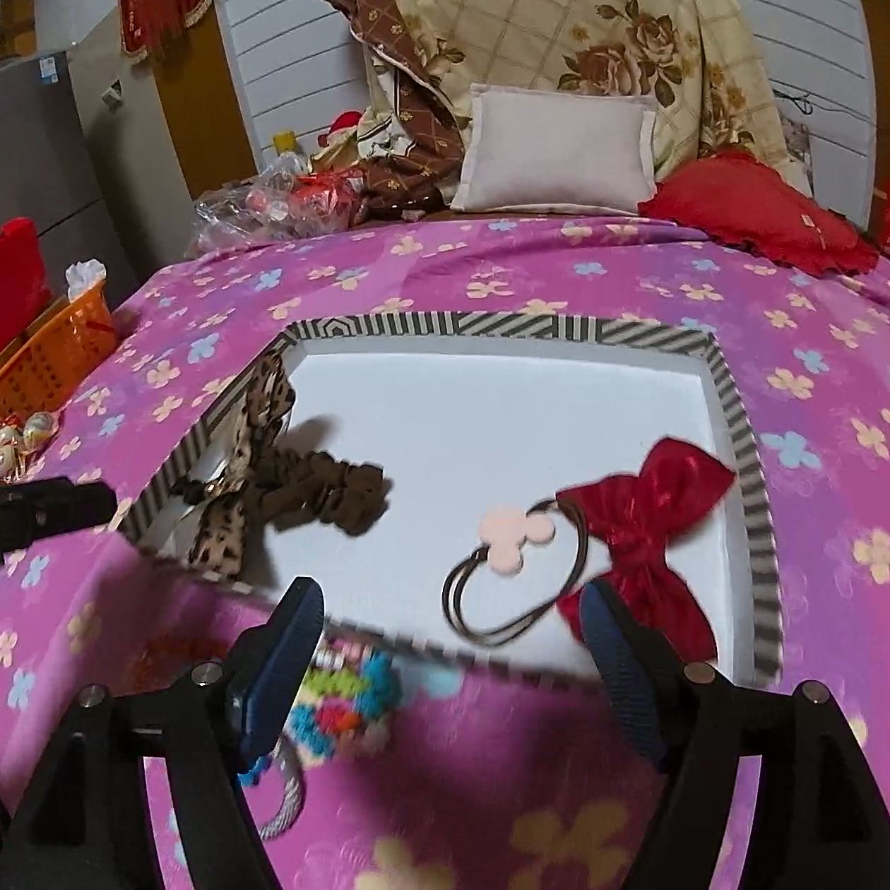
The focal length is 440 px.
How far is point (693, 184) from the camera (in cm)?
52.4
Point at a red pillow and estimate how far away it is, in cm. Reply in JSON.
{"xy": [737, 199], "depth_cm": 45.2}
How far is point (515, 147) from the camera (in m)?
0.697
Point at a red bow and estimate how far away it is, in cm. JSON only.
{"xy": [635, 515], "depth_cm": 18.0}
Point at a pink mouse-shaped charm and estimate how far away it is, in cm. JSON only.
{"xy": [505, 527], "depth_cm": 20.4}
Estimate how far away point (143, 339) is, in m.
0.532
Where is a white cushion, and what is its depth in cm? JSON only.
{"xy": [540, 152], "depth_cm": 67.6}
